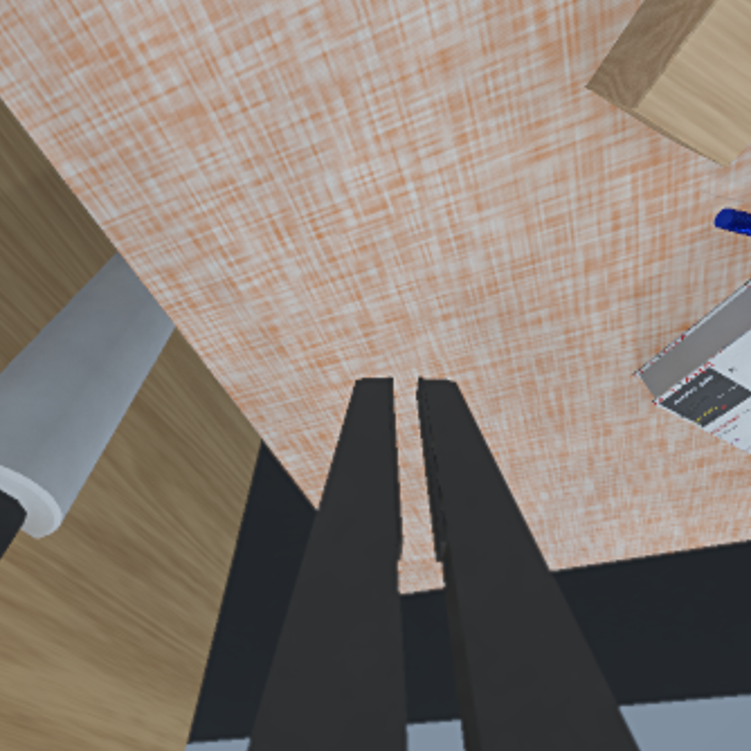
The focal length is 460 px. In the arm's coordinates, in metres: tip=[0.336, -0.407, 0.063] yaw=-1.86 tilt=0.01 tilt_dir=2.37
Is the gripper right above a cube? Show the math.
Cube: pixel (716, 52)
Spot straight below the gripper: (390, 216)
Gap right in the picture ≈ 0.079 m
Gap up in the picture ≈ 0.060 m
Picture right, in the arm's axes = (cos(yaw), sin(yaw)) = (cos(-1.86), sin(-1.86)) = (-0.285, -0.958)
Picture up, in the arm's axes = (-sin(yaw), cos(yaw)) = (0.958, -0.285)
Move = gap right × picture right + gap up × picture up = 0.079 × (-0.285, -0.958) + 0.060 × (0.958, -0.285) = (0.035, -0.093) m
Target = tip + move = (0.336, -0.407) + (0.035, -0.093) = (0.371, -0.500) m
Distance to move = √(0.035² + (-0.093)²) = 0.099 m
Lined up (within 0.02 m)? 0.099 ≥ 0.02, so no
